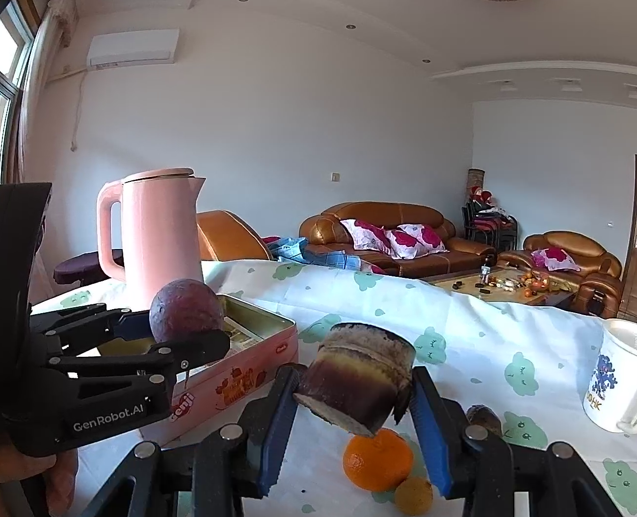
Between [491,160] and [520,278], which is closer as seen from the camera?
[520,278]

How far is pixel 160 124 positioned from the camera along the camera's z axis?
6.890 ft

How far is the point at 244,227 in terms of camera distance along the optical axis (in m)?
1.516

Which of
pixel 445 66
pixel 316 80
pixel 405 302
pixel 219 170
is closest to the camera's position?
pixel 405 302

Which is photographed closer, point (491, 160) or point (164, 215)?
point (164, 215)

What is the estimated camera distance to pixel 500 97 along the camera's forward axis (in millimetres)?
3501

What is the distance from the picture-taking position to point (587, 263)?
237.3cm

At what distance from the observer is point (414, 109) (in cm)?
342.4

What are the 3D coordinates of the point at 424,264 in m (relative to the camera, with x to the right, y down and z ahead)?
(0.922, 0.044, 2.528)

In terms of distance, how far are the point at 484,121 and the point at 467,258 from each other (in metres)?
2.611

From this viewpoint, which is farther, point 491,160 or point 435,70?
point 491,160

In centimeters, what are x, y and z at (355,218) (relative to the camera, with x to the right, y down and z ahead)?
(34.6, -38.5, 287.5)

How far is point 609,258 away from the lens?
2.211 m

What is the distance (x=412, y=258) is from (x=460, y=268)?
585mm

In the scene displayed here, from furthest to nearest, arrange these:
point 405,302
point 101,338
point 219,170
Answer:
point 219,170, point 405,302, point 101,338

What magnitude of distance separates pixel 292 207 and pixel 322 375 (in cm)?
283.0

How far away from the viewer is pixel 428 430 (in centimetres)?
7.6

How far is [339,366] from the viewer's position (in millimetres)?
98

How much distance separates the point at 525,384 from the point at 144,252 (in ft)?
1.755

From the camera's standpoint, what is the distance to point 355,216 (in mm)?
2907

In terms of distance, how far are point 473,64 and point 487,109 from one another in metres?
1.092

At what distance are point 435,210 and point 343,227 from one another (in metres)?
1.542

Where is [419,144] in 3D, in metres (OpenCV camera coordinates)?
(1.262, -1.509, 3.559)
